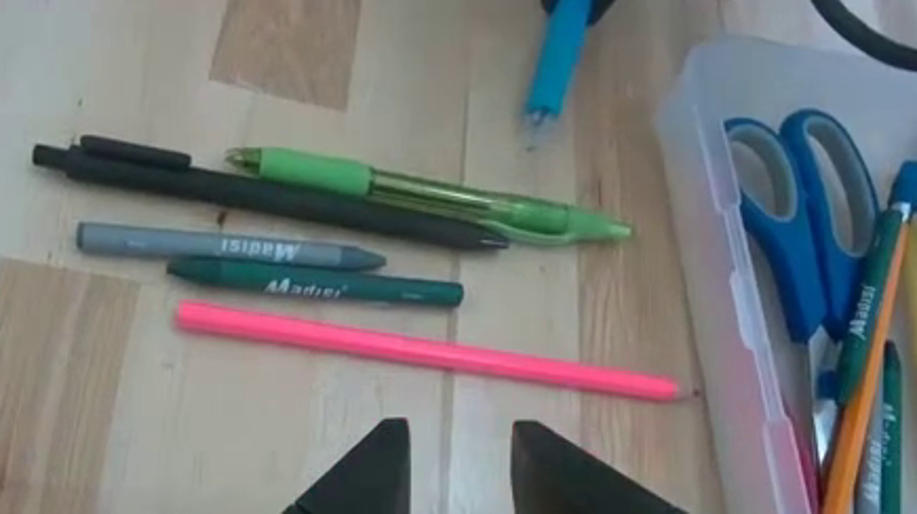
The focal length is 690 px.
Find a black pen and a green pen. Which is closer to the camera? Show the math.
Black pen: pixel (102, 163), depth ≈ 19.9 cm
Green pen: pixel (542, 222), depth ≈ 23.6 cm
Depths: 19.9 < 23.6
Closer to the camera: black pen
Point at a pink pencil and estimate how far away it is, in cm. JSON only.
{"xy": [205, 317], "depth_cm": 19.3}
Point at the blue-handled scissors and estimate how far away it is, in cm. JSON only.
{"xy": [812, 258], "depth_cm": 25.6}
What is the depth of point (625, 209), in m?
0.26
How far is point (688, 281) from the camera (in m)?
0.25
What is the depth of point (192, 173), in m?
0.21
